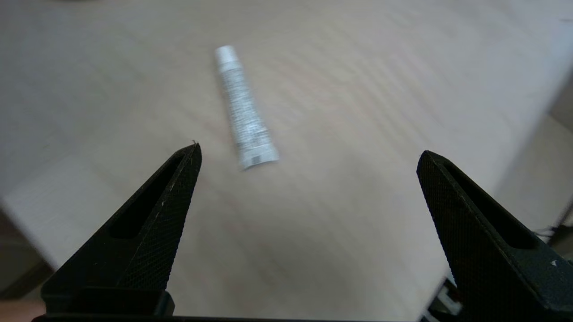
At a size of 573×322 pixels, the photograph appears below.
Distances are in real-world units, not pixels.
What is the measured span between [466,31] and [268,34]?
0.519 ft

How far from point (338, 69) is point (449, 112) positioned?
0.271ft

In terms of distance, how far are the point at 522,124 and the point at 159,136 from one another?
24.6 cm

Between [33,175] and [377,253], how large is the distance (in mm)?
177

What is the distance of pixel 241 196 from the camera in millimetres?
154

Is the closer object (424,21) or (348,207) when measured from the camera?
(348,207)

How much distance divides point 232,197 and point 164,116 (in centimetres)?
5.8

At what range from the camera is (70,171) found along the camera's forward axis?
0.452ft

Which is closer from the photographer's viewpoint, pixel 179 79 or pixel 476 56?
pixel 179 79

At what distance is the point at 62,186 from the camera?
0.442 feet

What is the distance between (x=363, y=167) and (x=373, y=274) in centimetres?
6.1

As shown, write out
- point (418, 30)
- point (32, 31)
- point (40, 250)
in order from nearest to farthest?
point (40, 250) < point (32, 31) < point (418, 30)

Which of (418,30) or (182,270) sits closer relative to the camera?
(182,270)

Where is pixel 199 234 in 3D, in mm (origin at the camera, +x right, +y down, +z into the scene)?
(-43, 34, 142)

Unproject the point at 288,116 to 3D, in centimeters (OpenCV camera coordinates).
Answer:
(0.1, -3.0, 17.7)

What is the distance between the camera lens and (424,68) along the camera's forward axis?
0.207 m

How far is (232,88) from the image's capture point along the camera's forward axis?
0.163 m

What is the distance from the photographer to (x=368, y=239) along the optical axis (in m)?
0.166

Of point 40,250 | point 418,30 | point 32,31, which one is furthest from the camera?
point 418,30

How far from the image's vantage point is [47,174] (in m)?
0.135

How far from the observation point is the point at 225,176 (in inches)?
6.11

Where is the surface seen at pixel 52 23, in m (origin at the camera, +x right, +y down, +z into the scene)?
(-0.133, -0.081, 0.163)

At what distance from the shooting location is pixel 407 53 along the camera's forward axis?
208mm
